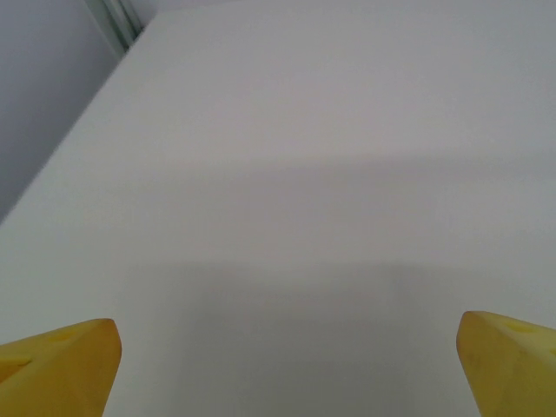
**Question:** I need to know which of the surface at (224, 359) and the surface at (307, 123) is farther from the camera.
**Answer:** the surface at (307, 123)

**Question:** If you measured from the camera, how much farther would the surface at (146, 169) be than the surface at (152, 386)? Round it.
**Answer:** approximately 9 cm

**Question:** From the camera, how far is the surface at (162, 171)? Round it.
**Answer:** approximately 24 cm

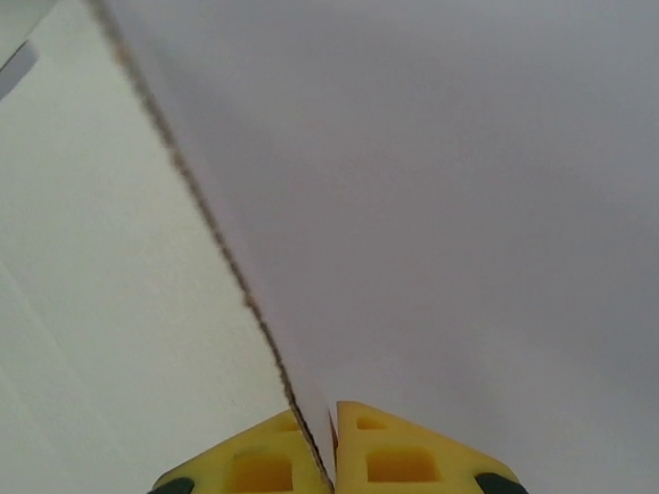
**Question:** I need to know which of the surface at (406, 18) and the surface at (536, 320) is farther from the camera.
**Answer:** the surface at (406, 18)

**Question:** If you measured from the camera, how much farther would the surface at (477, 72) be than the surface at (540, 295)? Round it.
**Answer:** approximately 4 cm

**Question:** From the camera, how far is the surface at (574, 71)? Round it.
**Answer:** approximately 25 cm

